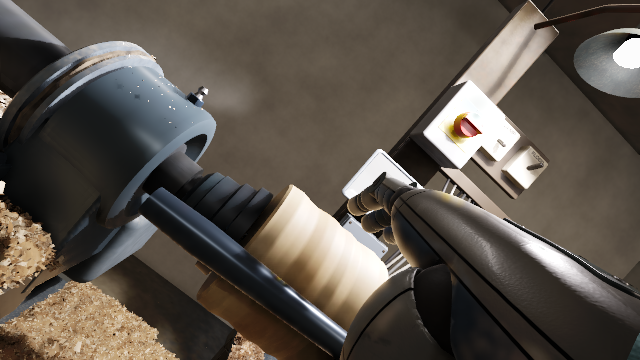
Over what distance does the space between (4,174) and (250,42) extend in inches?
73.55

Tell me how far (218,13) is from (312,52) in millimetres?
588

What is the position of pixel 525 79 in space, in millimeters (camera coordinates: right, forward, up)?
(1348, 2035, 659)

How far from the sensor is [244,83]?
73.63 inches

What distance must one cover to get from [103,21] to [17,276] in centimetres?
214.3

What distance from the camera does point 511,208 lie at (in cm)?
211.9

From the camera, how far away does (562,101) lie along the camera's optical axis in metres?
2.08

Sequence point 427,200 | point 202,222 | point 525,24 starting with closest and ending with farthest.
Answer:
point 427,200
point 202,222
point 525,24

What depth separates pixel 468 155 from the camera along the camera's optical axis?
22.01 inches

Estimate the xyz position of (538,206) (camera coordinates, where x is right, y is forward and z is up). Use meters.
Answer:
(1.504, 2.136, -0.182)

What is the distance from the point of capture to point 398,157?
0.61 metres

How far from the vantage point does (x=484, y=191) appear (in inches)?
82.18

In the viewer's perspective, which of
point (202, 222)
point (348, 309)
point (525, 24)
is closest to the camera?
point (202, 222)

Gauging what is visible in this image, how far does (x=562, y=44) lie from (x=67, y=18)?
2904 mm

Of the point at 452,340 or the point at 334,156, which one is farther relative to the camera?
the point at 334,156

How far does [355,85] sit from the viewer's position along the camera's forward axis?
193.4cm

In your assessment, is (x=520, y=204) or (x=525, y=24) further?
(x=520, y=204)

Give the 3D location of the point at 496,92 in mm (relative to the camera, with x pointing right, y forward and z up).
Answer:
(353, 621, 175)

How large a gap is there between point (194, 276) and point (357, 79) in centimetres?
160.5

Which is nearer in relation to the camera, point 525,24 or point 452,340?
point 452,340

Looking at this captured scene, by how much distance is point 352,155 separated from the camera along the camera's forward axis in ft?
6.49

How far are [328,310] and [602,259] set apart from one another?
2895 mm

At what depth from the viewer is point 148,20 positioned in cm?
178.5
